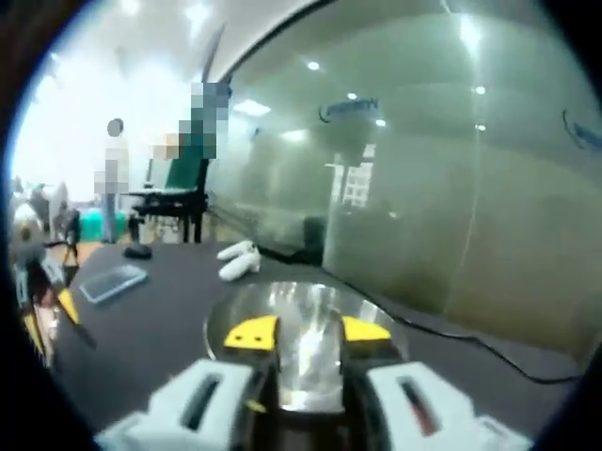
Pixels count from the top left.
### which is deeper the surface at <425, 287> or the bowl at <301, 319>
The surface at <425, 287> is more distant.

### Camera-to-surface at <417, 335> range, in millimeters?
I'd say 288 millimeters.

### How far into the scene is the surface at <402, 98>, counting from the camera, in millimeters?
About 408 millimeters.

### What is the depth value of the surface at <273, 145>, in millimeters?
Around 847 millimeters.

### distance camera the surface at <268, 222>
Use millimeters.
Around 871 millimeters.

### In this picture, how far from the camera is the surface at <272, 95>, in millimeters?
The surface at <272, 95> sits about 879 millimeters away.

